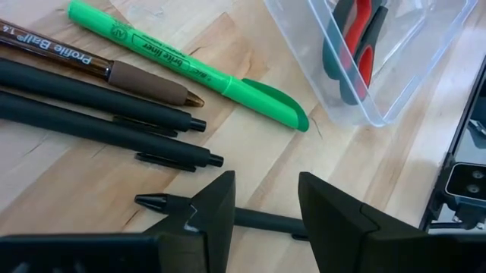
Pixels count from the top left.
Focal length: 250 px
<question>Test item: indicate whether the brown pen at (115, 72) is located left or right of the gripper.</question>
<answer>left</answer>
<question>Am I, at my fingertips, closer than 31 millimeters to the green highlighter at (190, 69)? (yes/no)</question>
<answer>No</answer>
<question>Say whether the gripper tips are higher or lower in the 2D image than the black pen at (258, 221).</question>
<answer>Higher</answer>
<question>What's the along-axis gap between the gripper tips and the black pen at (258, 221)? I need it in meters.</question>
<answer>0.025</answer>
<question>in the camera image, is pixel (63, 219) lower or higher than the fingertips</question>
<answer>Lower</answer>
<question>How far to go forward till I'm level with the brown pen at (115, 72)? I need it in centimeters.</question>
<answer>1.1</answer>
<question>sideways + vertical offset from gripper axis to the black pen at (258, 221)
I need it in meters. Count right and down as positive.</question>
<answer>[-0.002, 0.041]</answer>
